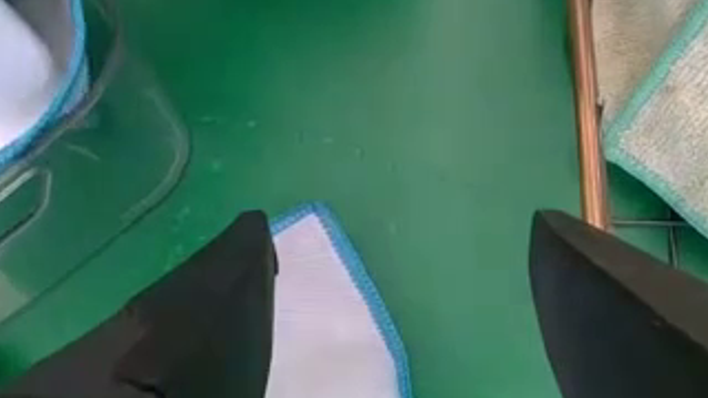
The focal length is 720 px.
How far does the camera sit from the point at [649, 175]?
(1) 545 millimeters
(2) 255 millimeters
(2) 255 millimeters
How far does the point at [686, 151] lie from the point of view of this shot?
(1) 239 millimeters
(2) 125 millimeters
(1) 239 millimeters
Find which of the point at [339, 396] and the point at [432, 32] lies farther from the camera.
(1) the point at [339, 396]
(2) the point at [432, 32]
(2) the point at [432, 32]
